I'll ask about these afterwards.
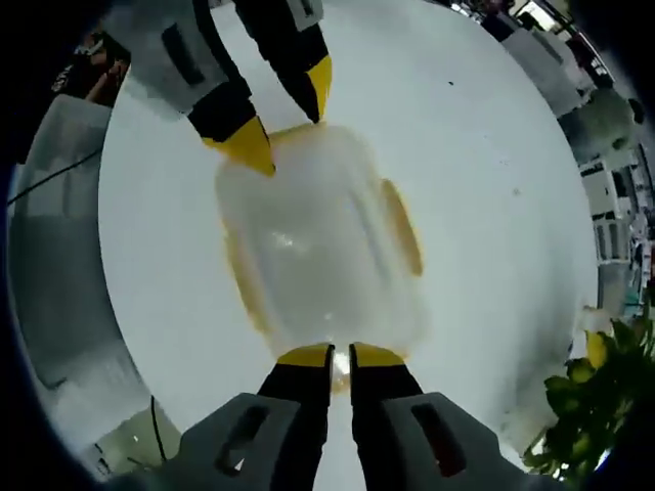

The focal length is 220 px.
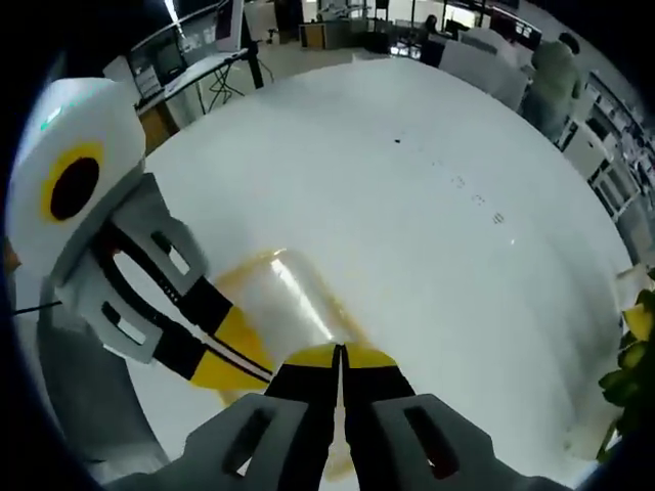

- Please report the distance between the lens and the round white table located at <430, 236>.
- Around 24.6 cm
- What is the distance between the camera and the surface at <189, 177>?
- Around 33.3 cm
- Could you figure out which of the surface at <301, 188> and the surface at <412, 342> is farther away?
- The surface at <301, 188>
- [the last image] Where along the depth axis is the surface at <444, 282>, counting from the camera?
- Around 22.0 cm
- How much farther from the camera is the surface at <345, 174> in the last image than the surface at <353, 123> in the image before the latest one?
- 8.8 cm
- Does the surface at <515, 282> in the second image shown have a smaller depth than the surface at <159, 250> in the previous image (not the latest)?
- No
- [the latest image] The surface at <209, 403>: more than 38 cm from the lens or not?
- No
